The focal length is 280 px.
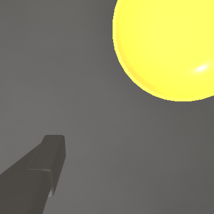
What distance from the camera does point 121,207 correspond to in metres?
0.339

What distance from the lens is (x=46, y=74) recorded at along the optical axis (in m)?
0.278

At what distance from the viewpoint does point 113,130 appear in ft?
0.992

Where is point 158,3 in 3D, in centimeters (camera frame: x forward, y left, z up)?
(25.2, -4.7, 9.4)

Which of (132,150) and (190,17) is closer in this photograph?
(190,17)

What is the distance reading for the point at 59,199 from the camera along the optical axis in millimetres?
333

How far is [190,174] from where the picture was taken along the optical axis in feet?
1.065

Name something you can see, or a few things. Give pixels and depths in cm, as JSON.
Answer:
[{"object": "bowl", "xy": [190, 21], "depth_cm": 25.9}]

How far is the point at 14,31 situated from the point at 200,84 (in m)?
0.183

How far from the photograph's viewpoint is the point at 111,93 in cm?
28.7

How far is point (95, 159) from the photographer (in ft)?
1.033

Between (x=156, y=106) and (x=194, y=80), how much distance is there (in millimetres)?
47

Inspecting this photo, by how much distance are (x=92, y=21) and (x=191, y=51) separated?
0.322 ft

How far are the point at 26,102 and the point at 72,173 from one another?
0.314ft

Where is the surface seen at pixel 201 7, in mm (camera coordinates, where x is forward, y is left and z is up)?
(254, -86, 91)

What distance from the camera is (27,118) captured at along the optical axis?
0.295 meters
